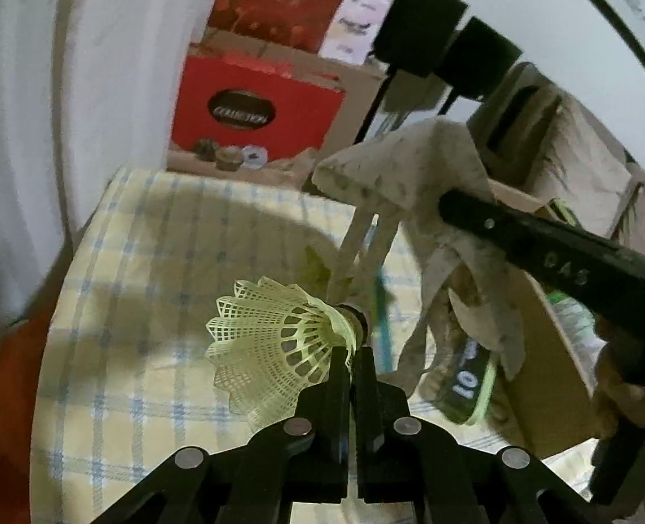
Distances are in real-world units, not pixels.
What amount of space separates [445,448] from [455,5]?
0.820 m

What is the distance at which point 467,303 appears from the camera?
189 mm

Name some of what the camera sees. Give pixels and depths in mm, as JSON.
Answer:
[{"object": "shuttlecock", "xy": [277, 342], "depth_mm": 147}, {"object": "checked tablecloth", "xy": [139, 266], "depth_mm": 268}]

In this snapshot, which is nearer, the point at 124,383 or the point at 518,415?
the point at 124,383

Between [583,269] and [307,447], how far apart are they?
0.105m

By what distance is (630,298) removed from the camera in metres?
0.083

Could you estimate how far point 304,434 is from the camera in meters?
0.074

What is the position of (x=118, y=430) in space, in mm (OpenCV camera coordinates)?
(-137, 109, 181)

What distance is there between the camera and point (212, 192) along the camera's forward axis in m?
0.358

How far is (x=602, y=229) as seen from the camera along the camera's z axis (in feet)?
3.260

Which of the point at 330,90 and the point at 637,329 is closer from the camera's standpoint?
the point at 637,329

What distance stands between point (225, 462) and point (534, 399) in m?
0.328

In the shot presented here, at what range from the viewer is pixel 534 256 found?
4.38 inches

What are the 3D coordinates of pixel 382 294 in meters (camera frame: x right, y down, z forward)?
(0.061, 0.033, 0.350)

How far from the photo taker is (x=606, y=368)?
118mm

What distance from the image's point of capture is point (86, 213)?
290 mm

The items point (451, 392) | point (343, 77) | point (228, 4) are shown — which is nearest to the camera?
point (451, 392)

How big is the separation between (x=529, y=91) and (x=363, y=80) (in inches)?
28.58
